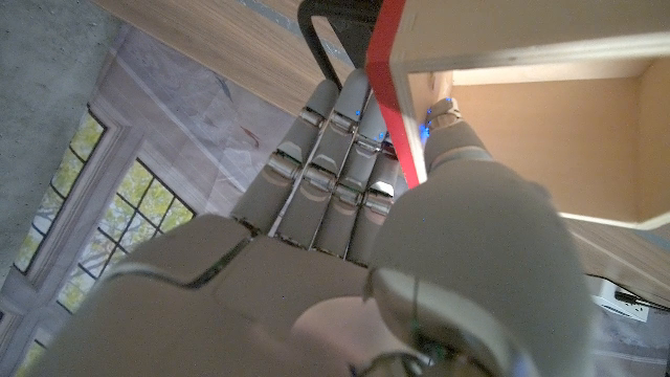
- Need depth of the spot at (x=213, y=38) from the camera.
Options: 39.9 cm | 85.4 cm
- 39.9 cm
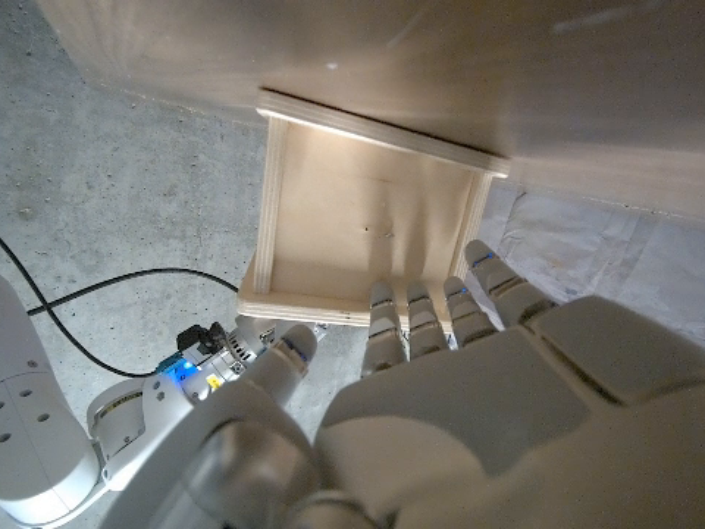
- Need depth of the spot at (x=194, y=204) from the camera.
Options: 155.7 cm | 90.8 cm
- 90.8 cm
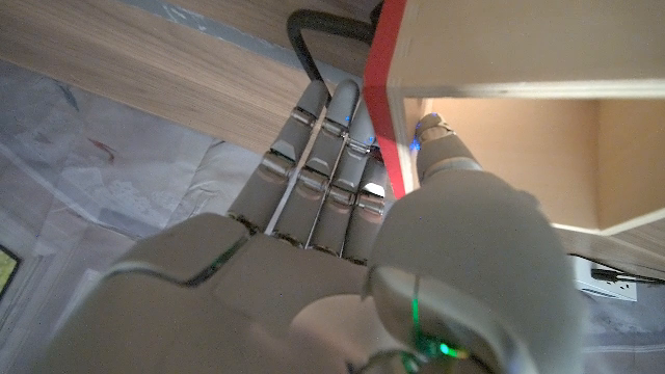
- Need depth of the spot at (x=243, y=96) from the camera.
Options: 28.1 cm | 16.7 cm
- 28.1 cm
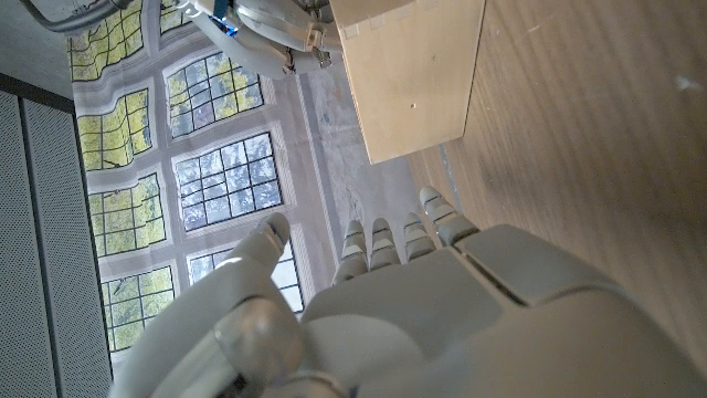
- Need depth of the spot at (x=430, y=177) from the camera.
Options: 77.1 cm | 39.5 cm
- 39.5 cm
